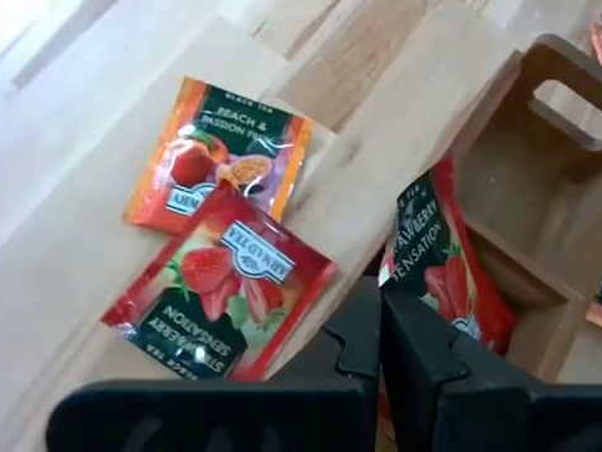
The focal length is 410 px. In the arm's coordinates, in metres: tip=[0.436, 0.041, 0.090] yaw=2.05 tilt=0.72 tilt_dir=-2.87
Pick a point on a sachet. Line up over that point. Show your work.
Sachet: pixel (439, 270)
Where the gripper would land: (340, 331)
Offset right in the picture ≈ 0.023 m
Offset up in the picture ≈ 0.013 m
Picture right, in the arm's axes = (cos(yaw), sin(yaw)) = (cos(2.05), sin(2.05)) = (-0.461, 0.887)
Picture up, in the arm's axes = (-sin(yaw), cos(yaw)) = (-0.887, -0.461)
Move = offset right × picture right + offset up × picture up = 0.023 × (-0.461, 0.887) + 0.013 × (-0.887, -0.461) = (-0.022, 0.014) m
Target = tip + move = (0.436, 0.041) + (-0.022, 0.014) = (0.414, 0.055) m
Distance to move = √((-0.022)² + 0.014²) = 0.026 m
Lined up to begin with (within 0.02 m)? 0.026 ≥ 0.02, so no
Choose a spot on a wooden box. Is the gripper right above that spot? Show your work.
Wooden box: pixel (546, 251)
Where the gripper would land: (340, 331)
Offset right in the picture ≈ 0.091 m
Offset up in the picture ≈ 0.035 m
Picture right, in the arm's axes = (cos(yaw), sin(yaw)) = (cos(2.05), sin(2.05)) = (-0.461, 0.887)
Picture up, in the arm's axes = (-sin(yaw), cos(yaw)) = (-0.887, -0.461)
Move = offset right × picture right + offset up × picture up = 0.091 × (-0.461, 0.887) + 0.035 × (-0.887, -0.461) = (-0.073, 0.065) m
Target = tip + move = (0.436, 0.041) + (-0.073, 0.065) = (0.363, 0.106) m
Distance to move = √((-0.073)² + 0.065²) = 0.098 m
Lined up (within 0.02 m)? 0.098 ≥ 0.02, so no
